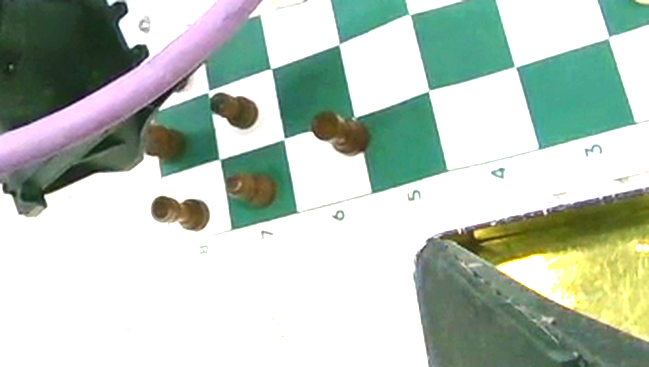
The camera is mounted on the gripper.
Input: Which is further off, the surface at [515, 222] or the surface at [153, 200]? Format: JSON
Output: {"result": "surface at [153, 200]"}
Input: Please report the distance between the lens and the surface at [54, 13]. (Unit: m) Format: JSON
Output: {"result_m": 0.26}
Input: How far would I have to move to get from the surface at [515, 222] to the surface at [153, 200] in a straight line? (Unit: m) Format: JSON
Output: {"result_m": 0.20}
